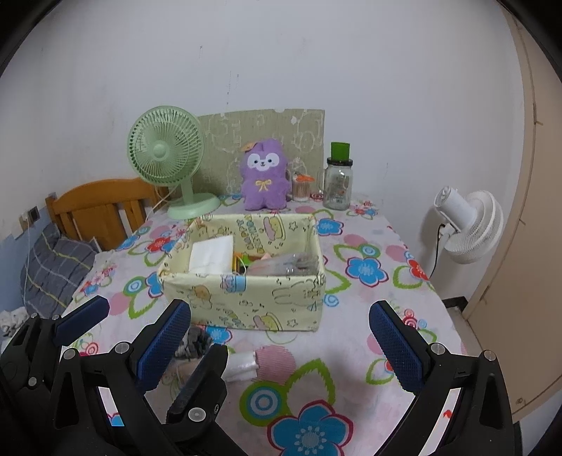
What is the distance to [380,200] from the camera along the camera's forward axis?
0.71m

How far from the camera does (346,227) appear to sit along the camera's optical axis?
50.3cm

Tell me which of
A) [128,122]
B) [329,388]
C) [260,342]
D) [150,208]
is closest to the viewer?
[329,388]

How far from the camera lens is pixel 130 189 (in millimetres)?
682

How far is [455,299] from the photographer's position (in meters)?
1.00

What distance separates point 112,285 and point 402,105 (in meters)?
0.94

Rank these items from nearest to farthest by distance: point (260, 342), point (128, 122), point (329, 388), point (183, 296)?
point (329, 388)
point (183, 296)
point (260, 342)
point (128, 122)

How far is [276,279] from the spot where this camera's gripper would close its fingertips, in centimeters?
8.6

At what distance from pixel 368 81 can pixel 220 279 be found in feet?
2.30

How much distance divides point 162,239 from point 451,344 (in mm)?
627

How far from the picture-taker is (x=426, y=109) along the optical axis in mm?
519

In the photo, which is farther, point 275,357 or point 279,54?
point 279,54

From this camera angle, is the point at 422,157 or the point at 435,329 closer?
the point at 435,329

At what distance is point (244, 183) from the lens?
1.944 feet

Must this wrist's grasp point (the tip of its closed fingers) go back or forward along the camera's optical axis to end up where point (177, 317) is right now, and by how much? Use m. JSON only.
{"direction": "back", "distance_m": 0.036}

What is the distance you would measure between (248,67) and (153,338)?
2.349ft

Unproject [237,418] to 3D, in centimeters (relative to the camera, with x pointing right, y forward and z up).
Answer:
(-4.4, 16.7, -18.7)

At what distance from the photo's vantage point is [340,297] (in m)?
0.32

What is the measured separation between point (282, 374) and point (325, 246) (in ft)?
0.92

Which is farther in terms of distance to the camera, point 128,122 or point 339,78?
point 128,122

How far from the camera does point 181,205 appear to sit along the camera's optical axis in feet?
2.01

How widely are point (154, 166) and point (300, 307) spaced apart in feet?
1.55

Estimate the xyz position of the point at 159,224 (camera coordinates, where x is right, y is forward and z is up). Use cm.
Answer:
(-34.5, 55.5, 4.5)

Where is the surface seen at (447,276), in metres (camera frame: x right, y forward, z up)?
(0.916, 0.904, -0.199)

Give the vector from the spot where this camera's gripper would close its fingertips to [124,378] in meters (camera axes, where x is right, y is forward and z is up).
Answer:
(-0.054, -0.081, -0.011)

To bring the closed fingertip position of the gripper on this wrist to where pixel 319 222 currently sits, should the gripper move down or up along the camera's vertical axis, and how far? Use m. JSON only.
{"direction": "up", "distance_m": 0.081}

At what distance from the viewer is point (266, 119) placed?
596 millimetres
